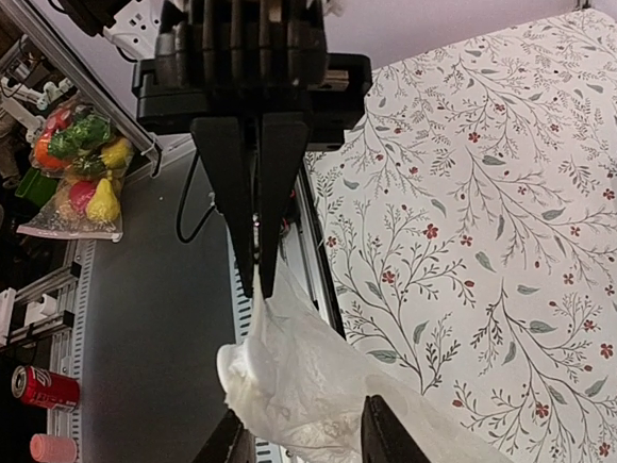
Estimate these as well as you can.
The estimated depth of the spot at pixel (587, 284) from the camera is 12.6 in.
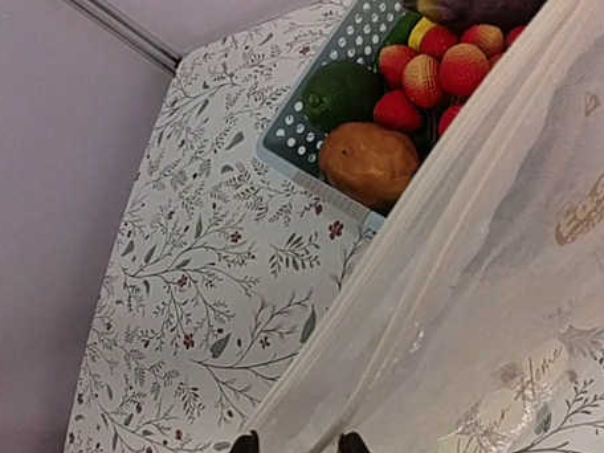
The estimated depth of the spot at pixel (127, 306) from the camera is 22.4 in.
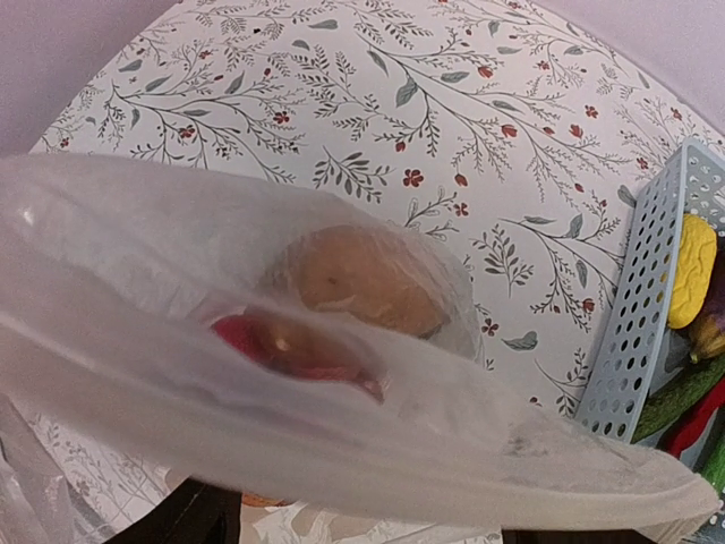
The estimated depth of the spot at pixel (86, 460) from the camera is 9.2 in.
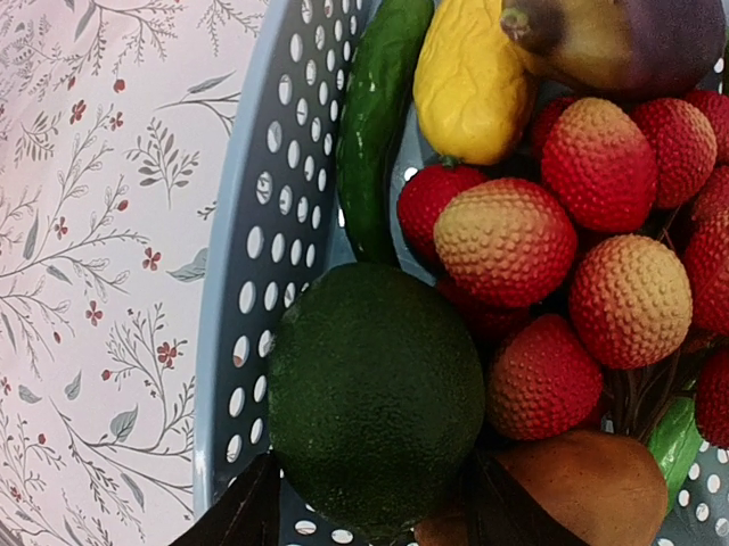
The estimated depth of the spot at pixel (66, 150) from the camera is 7.6 in.
